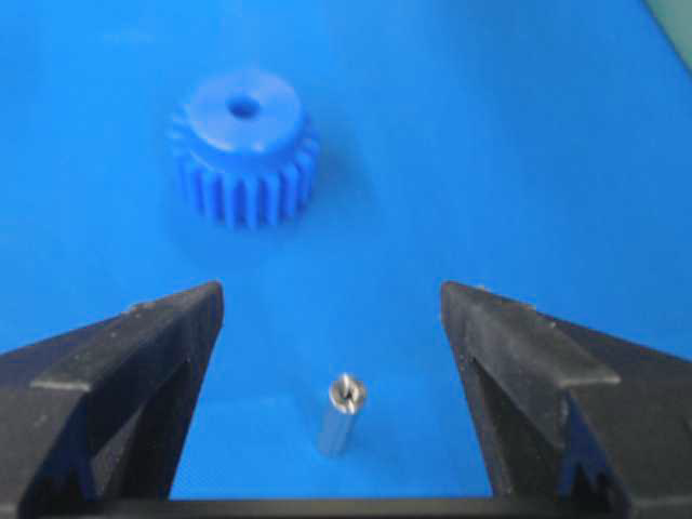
**Question:** Which has the larger distance to the camera, point [675, 260] or point [85, 407]? Answer in a sentence.
**Answer:** Comparing point [85, 407] and point [675, 260], the more distant object is point [675, 260].

**Question:** Which has the larger distance to the camera, point [467, 224] or point [177, 359]? Answer in a sentence.
**Answer:** Comparing point [177, 359] and point [467, 224], the more distant object is point [467, 224].

**Question:** depth of point [385, 222]
In inches, please. Tell me briefly.
**Answer:** The picture puts point [385, 222] at a depth of 13.0 inches.

**Question:** Given 8.8 inches, is point [435, 289] nearer the camera than that? (yes/no)
**Answer:** no

**Question:** Estimate depth: point [105, 71]. In inches, please. Tell me briefly.
**Answer:** The camera is separated from point [105, 71] by 14.0 inches.

**Question:** Could you tell me how far apart point [85, 407] and point [105, 71] really are, in inches? Answer in a sentence.
**Answer:** A straight line from point [85, 407] to point [105, 71] would be 11.9 inches long.

